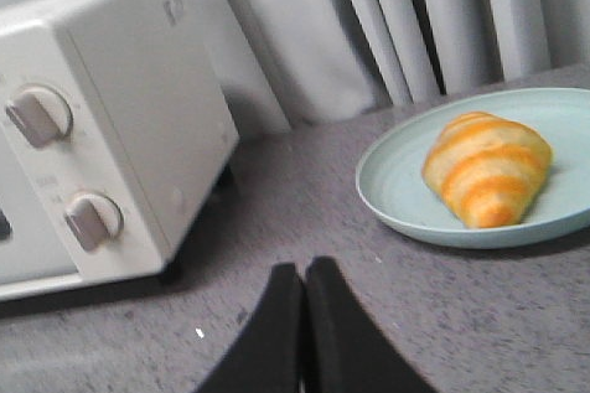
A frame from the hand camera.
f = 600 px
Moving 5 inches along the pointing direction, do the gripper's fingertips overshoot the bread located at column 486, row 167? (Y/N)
N
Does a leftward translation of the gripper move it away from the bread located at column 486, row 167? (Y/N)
Y
